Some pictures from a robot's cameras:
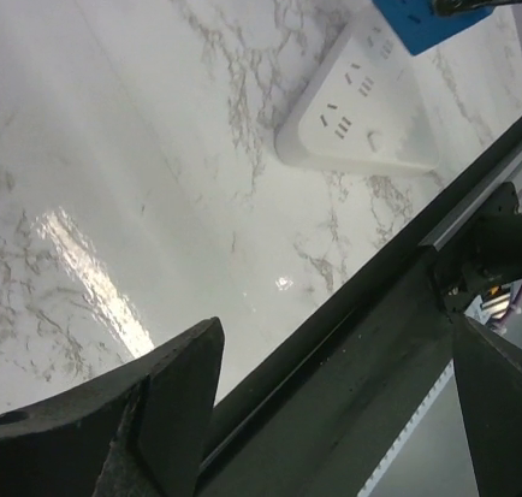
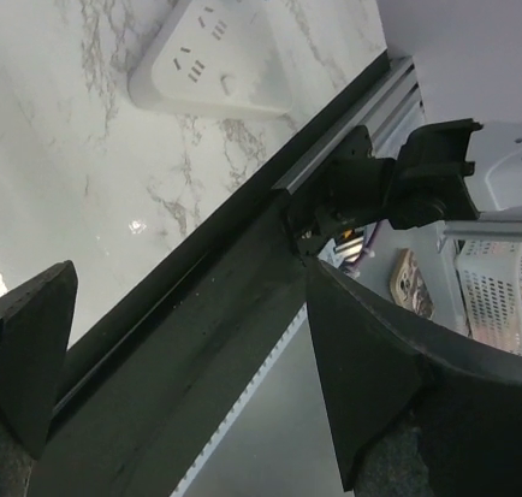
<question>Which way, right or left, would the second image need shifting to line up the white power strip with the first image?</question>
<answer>right</answer>
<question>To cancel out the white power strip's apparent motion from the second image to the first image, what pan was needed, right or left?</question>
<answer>right</answer>
